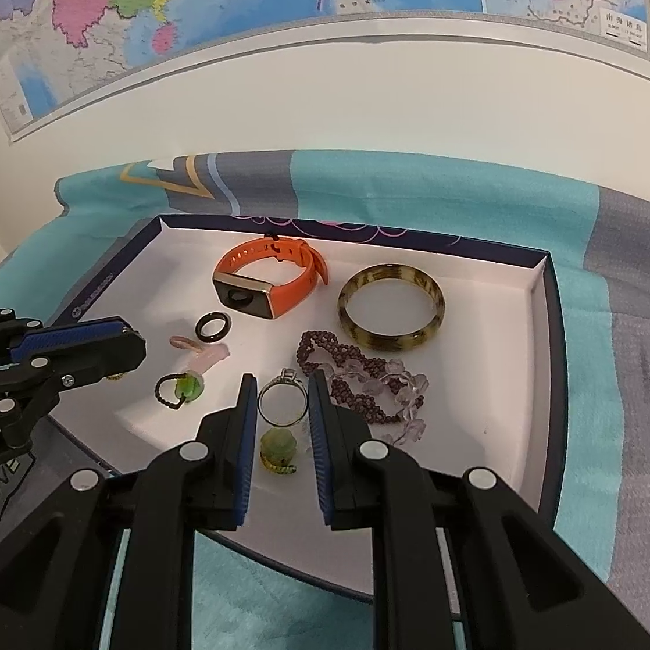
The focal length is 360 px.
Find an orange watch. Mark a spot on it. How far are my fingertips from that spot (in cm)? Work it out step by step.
Where the fingertips would meet: at (283, 395), depth ≈ 12.9 cm
Orange watch: at (253, 296), depth ≈ 20.7 cm
Forward = object depth − fingertip depth = 20.7 − 12.9 = 7.8 cm
Right of the fingertips ≈ -1.7 cm
Down from the fingertips ≈ -3.7 cm
Total distance = √(forward² + right² + down²) = √(7.8² + (-1.7)² + (-3.7)²) = 8.8 cm
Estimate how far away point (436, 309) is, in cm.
18.9
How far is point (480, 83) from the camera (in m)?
0.19
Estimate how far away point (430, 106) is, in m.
0.22
